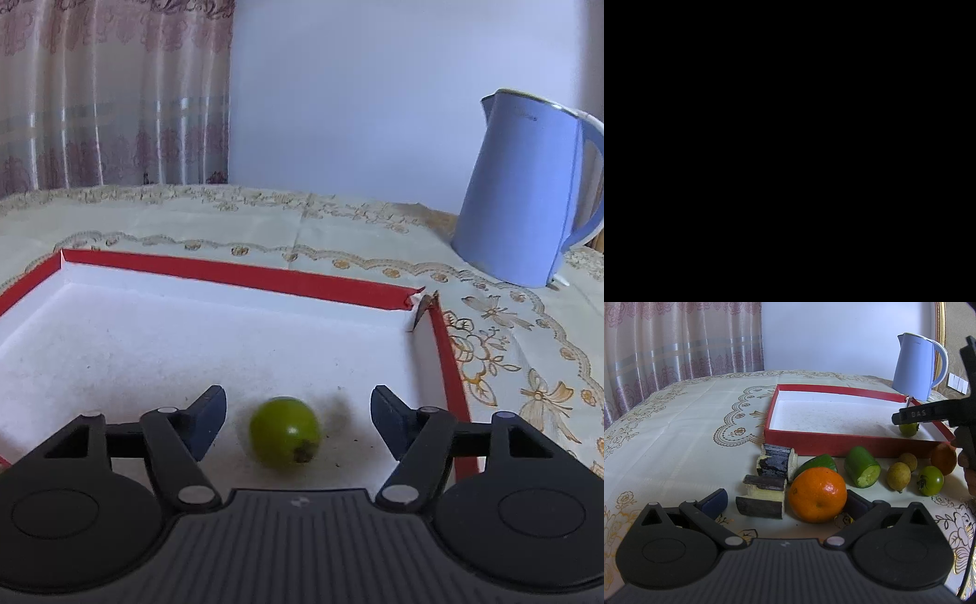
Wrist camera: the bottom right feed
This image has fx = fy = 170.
Measured from the camera, the surface at column 909, row 390 sits behind the surface at column 738, row 497 by 32.6 centimeters.
The camera depth at the table at column 673, row 413 is 31.4 centimeters.
In this image, the depth of the surface at column 786, row 308 is roughly 91.4 centimeters.
The straight-line distance between the table at column 673, row 413 and the surface at column 786, row 308 is 112.1 centimeters.
The estimated depth of the surface at column 746, row 457 from the camera is 20.0 centimeters.
Between the surface at column 669, row 335 and the surface at column 636, row 437, the one that comes first in depth is the surface at column 636, row 437.
Seen from the camera, the surface at column 647, row 387 lies at a depth of 55.9 centimeters.
The actual distance between the surface at column 669, row 335 and the surface at column 647, row 387 is close to 27.4 centimeters.
